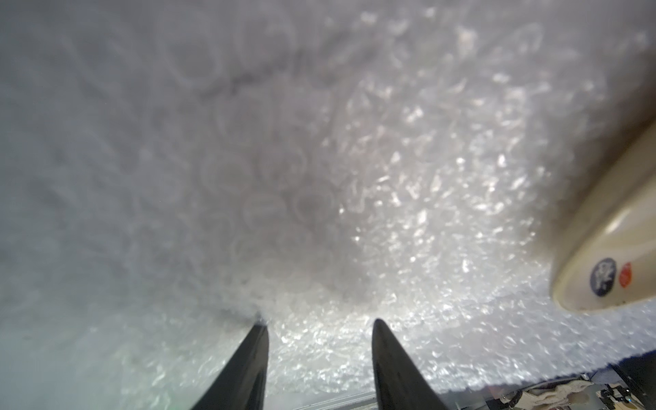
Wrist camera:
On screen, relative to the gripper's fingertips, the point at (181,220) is higher.
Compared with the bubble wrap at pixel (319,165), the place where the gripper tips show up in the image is lower.
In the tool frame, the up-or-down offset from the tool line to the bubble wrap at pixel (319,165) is 7.2 cm up.
